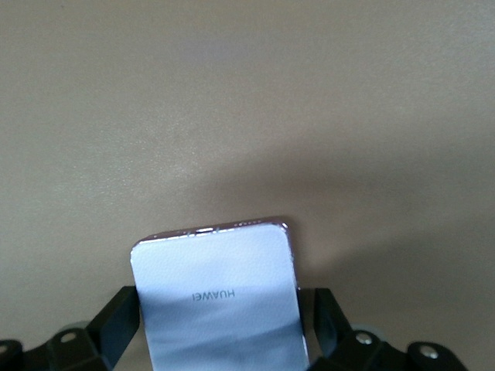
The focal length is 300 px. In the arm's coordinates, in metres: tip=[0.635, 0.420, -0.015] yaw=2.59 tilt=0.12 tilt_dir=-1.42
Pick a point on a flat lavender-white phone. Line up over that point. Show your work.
Flat lavender-white phone: at (220, 302)
Going straight down, the gripper lands at: (229, 295)
Error right in the picture ≈ -0.001 m
Error up in the picture ≈ 0.008 m, ignoring height (the point only appears below the landing spot because of the viewpoint)
Picture right, in the arm's axes = (cos(yaw), sin(yaw)) = (cos(2.59), sin(2.59)) = (-0.852, 0.524)
Picture up, in the arm's axes = (-sin(yaw), cos(yaw)) = (-0.524, -0.852)
Move = error right · picture right + error up · picture up = -0.001 · (-0.852, 0.524) + 0.008 · (-0.524, -0.852) = (-0.003, -0.007) m
Goal = tip + move = (0.635, 0.420) + (-0.003, -0.007) = (0.632, 0.413) m
Distance to move = √((-0.003)² + (-0.007)²) = 0.008 m
Lined up to begin with (within 0.02 m)? 0.008 < 0.02, so yes
